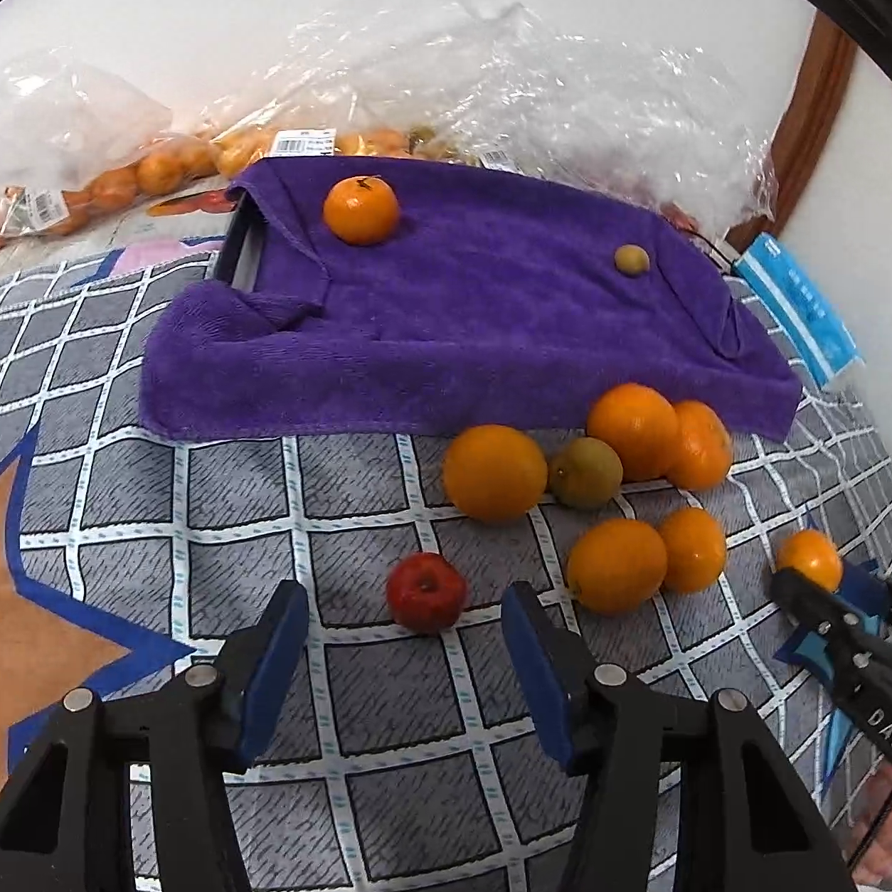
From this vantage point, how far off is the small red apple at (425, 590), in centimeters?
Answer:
It's roughly 11.9cm from the lens.
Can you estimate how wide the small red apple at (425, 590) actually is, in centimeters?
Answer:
Looks like 2.3cm.
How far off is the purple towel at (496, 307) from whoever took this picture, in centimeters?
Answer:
About 20.9cm from the camera.
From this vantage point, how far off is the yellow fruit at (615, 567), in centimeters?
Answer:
Estimated at 12.3cm.
